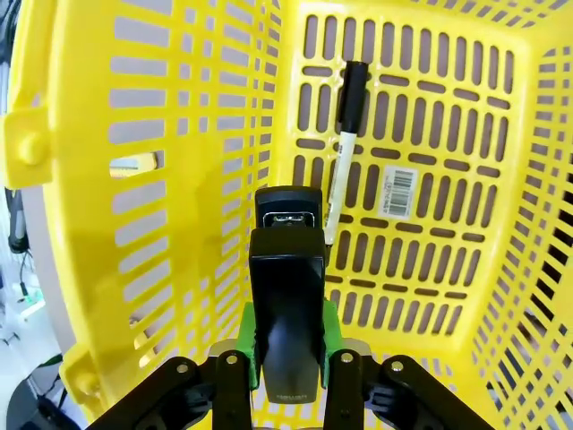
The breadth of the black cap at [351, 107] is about 15 mm.
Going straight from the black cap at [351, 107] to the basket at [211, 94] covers 103 mm.
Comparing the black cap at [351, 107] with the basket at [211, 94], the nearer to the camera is the basket.
